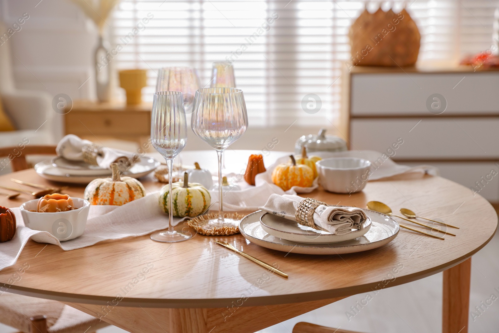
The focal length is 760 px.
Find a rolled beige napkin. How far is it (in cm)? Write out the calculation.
Position in the image: (321, 213)
Edges: (265, 203), (364, 223)
Size in the image = sqrt((364 - 265)**2 + (223 - 203)**2) = 101 px
True size ~ 16.8 cm
Distance from the camera = focal length * true size / size in the image = 760 * 16.8 / 101 = 126.4 cm
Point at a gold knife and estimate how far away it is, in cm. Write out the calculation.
Position in the image: (252, 258)
Edges: (215, 240), (287, 276)
Size in the image = sqrt((287 - 215)**2 + (276 - 240)**2) = 80 px
True size ~ 13.1 cm
Distance from the camera = focal length * true size / size in the image = 760 * 13.1 / 80 = 124.5 cm
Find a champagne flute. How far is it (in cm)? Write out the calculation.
Position in the image: (168, 149)
Edges: (167, 91), (173, 241)
Size in the image = sqrt((173 - 167)**2 + (241 - 91)**2) = 150 px
True size ~ 26.1 cm
Distance from the camera = focal length * true size / size in the image = 760 * 26.1 / 150 = 132.2 cm
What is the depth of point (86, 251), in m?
1.295
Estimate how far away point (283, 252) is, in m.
1.289
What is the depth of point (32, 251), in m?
1.293
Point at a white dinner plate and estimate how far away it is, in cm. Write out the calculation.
Position in the image: (356, 245)
Edges: (243, 236), (396, 236)
Size in the image = 396 - 243 = 153 px
True size ~ 26.1 cm
Distance from the camera = focal length * true size / size in the image = 760 * 26.1 / 153 = 129.6 cm
